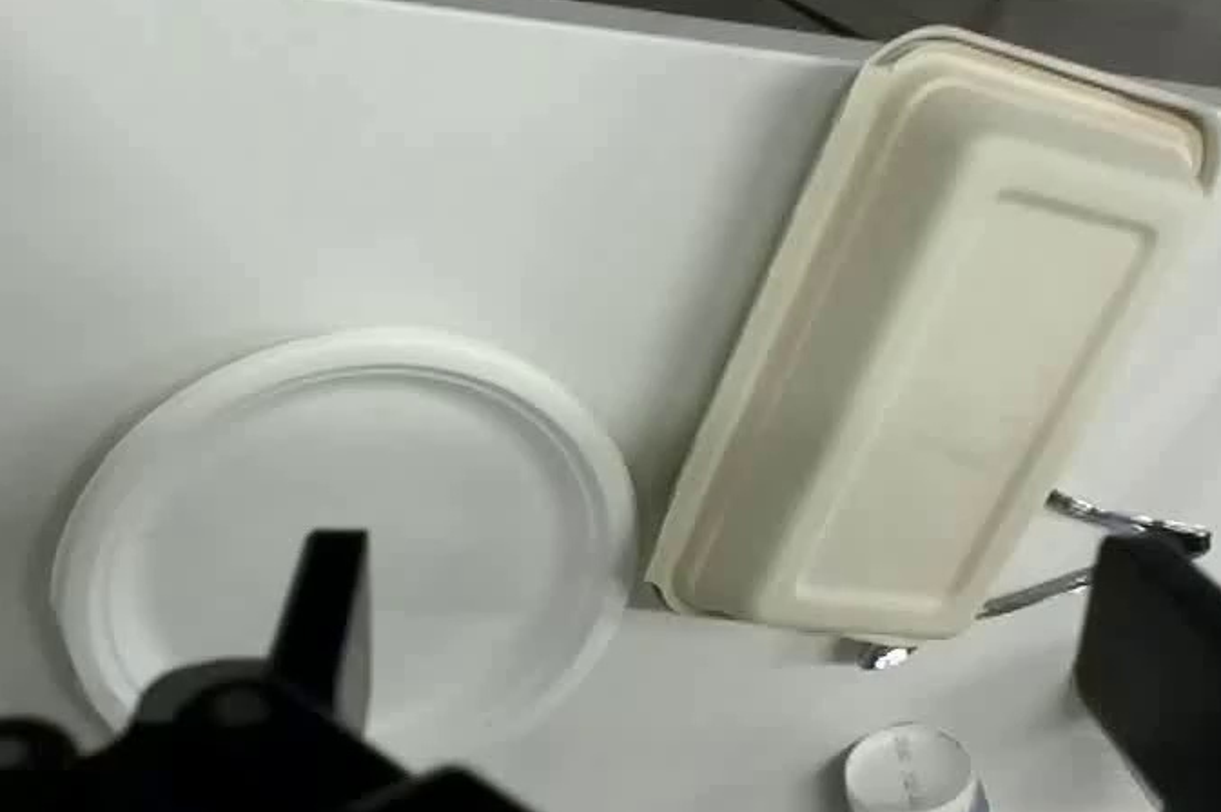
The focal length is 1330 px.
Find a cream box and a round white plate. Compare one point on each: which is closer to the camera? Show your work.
Cream box: at (953, 357), depth ~ 45.7 cm
Round white plate: at (409, 483), depth ~ 51.7 cm
Depths: 45.7 < 51.7
Closer to the camera: cream box
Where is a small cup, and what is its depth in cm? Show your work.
Position in the image: (913, 783)
Edge pixels: (846, 809), (985, 793)
Size in the image = sqrt((985 - 846)**2 + (809 - 793)**2) = 140 px
Physical size ~ 6.4 cm
Depth = focal length * physical size / size in the image = 1330 * 6.4 / 140 = 60.8 cm
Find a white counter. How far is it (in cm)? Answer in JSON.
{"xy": [318, 145], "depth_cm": 44.1}
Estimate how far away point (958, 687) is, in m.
0.67
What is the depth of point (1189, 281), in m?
0.56
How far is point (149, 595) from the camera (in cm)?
51.6
